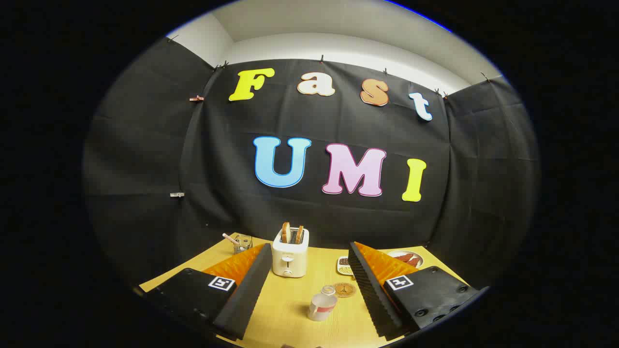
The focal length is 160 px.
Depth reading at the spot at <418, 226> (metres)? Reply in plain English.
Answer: From the lens, the spot at <418, 226> is about 0.901 meters away.
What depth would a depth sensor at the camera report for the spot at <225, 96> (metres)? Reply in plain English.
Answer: Looking through the camera, the spot at <225, 96> is about 0.812 meters away.
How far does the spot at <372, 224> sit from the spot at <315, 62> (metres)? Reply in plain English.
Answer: Measured point to point, the spot at <315, 62> and the spot at <372, 224> are 1.349 meters apart.
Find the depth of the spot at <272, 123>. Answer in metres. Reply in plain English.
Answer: The distance between the camera and the spot at <272, 123> comes out to 0.837 meters.
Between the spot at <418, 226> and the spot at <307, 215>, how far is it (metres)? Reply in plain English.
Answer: Measured in 3D, the distance from the spot at <307, 215> to the spot at <418, 226> is 0.792 meters.
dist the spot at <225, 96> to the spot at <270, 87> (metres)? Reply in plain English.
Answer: The spot at <225, 96> and the spot at <270, 87> are 0.324 meters apart.
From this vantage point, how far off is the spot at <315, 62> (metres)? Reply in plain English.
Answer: Along the camera's viewing axis, the spot at <315, 62> is 0.849 meters out.
